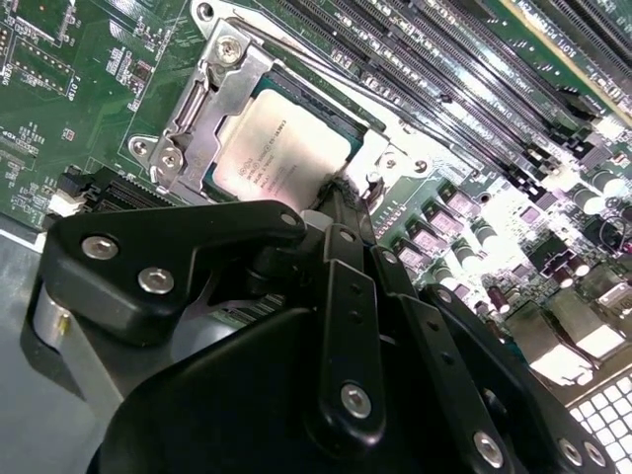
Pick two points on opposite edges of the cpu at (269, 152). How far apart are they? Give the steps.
Real size ≈ 4.1 cm
Edges: (227, 125), (320, 185)
Apparent size = √((320 - 227)² + (185 - 125)²) = 111 px
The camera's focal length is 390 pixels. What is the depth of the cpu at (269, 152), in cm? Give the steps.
Depth = focal length · real size / apparent size = 390 · 4.1 / 111 = 14.4 cm
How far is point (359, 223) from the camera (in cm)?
14.2
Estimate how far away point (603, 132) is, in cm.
12.9
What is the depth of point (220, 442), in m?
0.057
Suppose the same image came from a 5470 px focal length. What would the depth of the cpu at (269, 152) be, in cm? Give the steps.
Depth = focal length · real size / apparent size = 5470 · 4.1 / 111 = 202.0 cm
